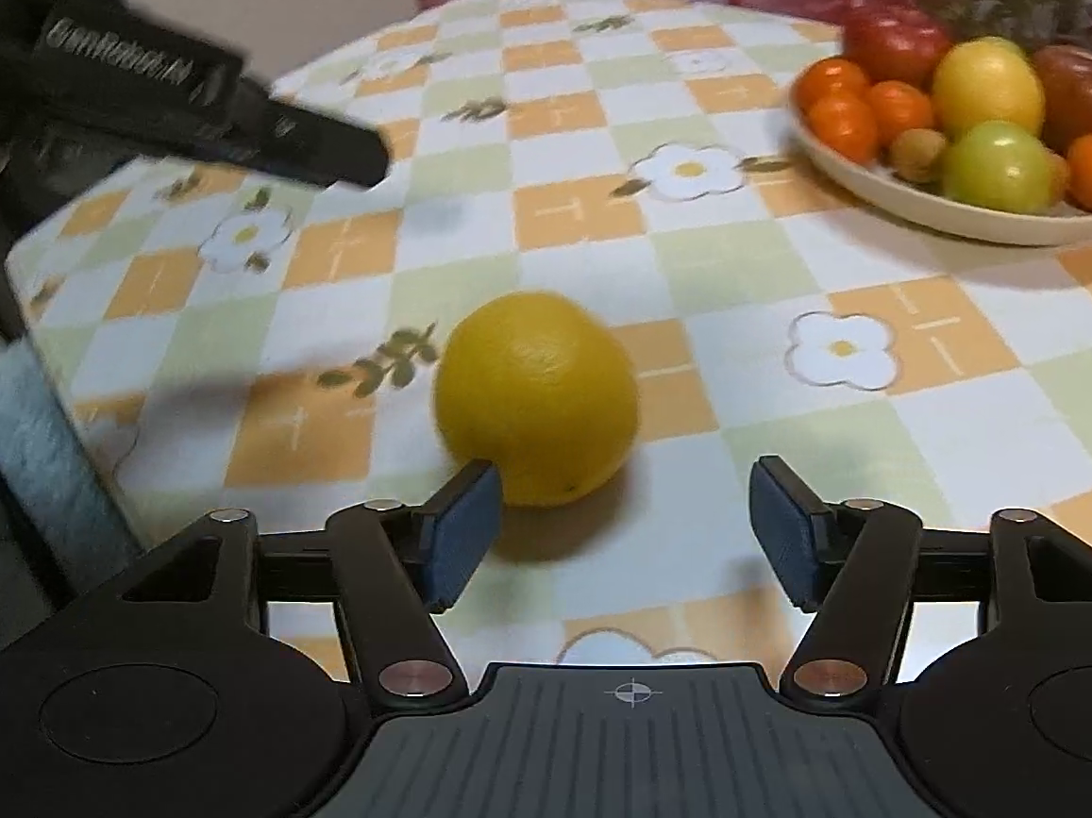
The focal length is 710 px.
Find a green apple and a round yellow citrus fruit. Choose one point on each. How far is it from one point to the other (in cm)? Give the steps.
Green apple: at (999, 164), depth ~ 24.5 cm
Round yellow citrus fruit: at (533, 394), depth ~ 14.5 cm
Offset across the image ~ 18.2 cm
Depth offset = 24.5 - 14.5 = 10.0 cm
Straight-line distance = sqrt(offset across the image**2 + depth offset**2) = sqrt(18.2**2 + 10.0**2) = 20.8 cm
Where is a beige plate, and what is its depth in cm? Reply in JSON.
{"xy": [921, 207], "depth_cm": 26.0}
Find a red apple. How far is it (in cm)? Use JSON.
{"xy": [1083, 88], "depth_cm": 27.8}
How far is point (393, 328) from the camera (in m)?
0.26
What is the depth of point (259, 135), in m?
0.16
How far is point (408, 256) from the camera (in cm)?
29.9
